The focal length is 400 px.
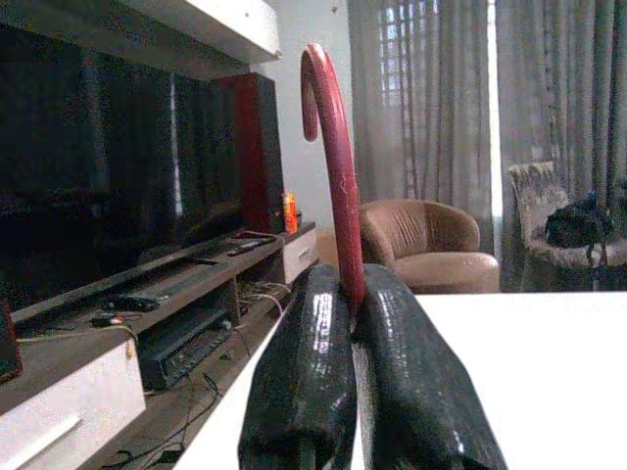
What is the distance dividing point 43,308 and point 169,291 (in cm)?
33.8

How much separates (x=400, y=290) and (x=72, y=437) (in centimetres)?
99.7

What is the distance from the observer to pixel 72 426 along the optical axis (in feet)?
2.673

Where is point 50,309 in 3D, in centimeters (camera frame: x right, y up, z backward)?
(-66.8, -18.8, -100.2)

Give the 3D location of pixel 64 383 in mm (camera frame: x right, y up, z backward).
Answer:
(-517, -304, -818)

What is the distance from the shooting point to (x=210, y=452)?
378 mm

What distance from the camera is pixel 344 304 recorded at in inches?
3.05

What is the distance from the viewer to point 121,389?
94.3 cm

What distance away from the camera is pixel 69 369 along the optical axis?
838mm

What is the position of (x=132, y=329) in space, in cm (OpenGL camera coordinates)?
(-46.8, -24.0, -101.6)

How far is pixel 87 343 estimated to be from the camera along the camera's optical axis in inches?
35.86

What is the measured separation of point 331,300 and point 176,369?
3.977ft

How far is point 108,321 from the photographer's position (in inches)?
39.39

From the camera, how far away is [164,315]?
44.76 inches

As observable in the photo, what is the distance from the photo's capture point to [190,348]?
1253mm
